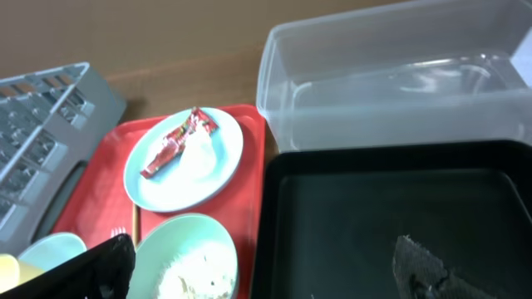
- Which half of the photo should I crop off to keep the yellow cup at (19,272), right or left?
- Right.
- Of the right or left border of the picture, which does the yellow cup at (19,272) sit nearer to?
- Left.
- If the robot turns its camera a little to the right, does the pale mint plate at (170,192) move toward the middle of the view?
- No.
